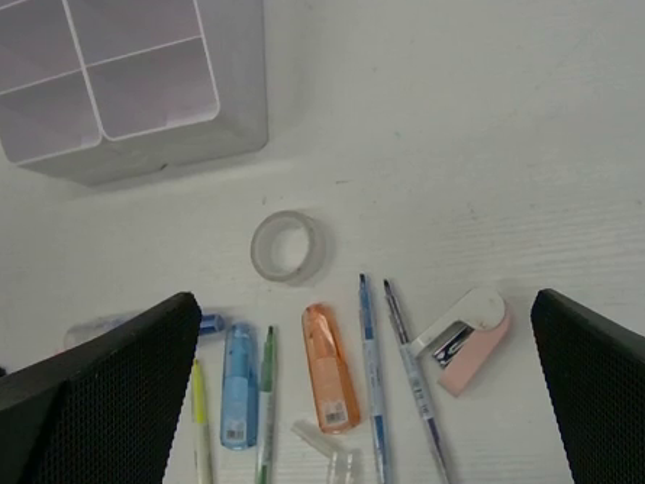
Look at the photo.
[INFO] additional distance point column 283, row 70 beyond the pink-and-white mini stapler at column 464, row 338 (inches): 4.2
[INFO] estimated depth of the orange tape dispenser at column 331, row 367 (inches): 15.0
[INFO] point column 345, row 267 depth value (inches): 15.7
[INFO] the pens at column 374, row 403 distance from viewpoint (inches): 14.6
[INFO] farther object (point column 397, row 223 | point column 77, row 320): point column 77, row 320
